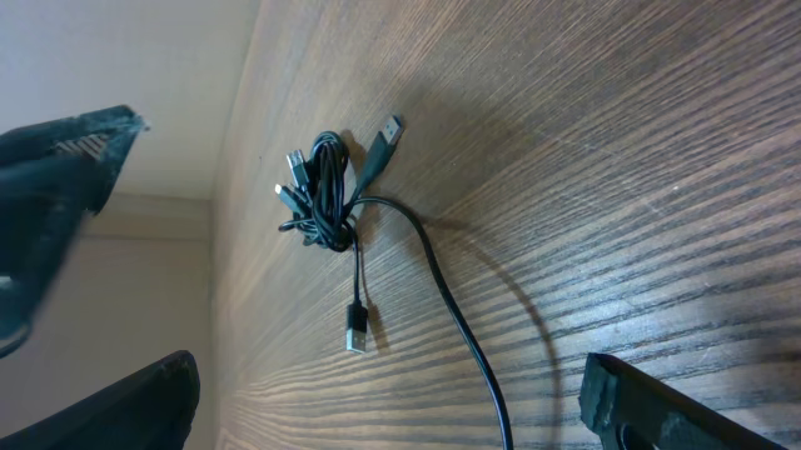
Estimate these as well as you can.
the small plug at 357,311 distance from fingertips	16.9 cm
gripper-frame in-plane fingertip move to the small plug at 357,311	left by 2.6 cm and down by 8.8 cm
